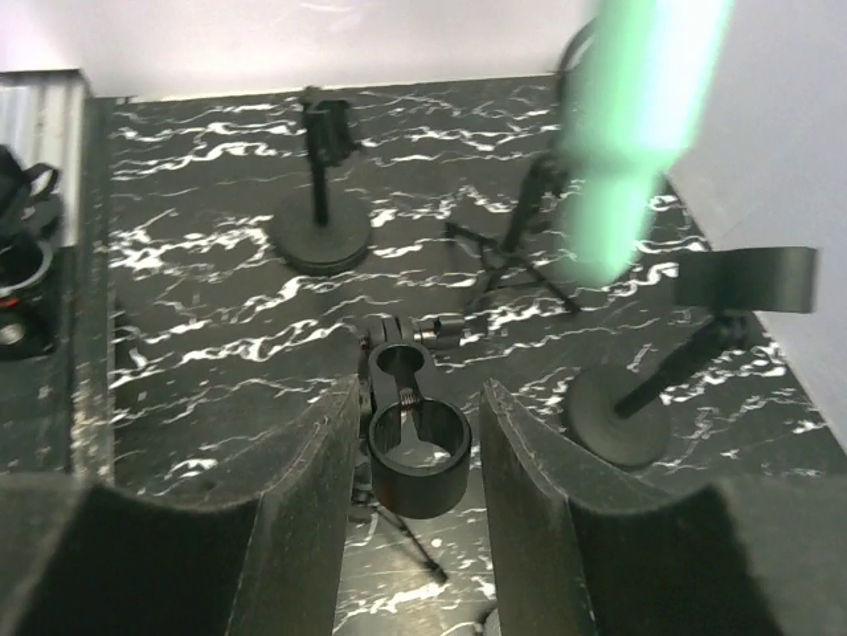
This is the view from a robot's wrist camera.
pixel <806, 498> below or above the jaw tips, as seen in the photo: below
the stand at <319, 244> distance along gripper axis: 0.348 metres
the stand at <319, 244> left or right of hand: left
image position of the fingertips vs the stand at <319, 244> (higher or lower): lower
